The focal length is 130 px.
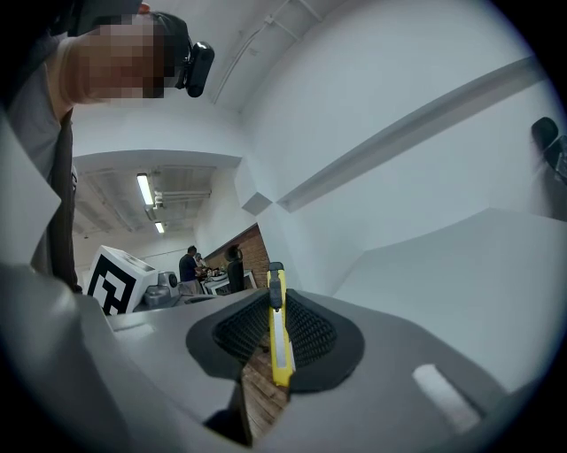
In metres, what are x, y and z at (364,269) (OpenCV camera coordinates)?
(0.440, 0.242, 0.646)

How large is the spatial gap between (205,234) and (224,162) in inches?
129.10

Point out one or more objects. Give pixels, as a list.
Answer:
- yellow utility knife [278, 327]

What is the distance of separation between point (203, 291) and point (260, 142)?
314.1 centimetres

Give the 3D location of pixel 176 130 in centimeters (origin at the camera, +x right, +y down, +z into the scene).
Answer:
(-105.8, -93.9, 94.9)

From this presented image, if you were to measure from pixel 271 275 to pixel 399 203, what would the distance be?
1001 millimetres

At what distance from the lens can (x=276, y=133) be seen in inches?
47.17

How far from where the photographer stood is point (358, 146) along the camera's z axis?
2.432 ft

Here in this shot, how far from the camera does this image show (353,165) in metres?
0.904

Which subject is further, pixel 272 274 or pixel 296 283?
pixel 296 283

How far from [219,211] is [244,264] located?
1273mm

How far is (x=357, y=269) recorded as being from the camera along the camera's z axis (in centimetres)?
68.8

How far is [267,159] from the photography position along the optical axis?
135.0 centimetres

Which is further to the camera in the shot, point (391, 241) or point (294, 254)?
point (294, 254)

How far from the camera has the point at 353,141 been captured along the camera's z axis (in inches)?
29.18

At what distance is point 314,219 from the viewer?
122.8cm

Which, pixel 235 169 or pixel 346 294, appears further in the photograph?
pixel 235 169

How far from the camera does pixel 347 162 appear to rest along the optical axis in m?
0.924
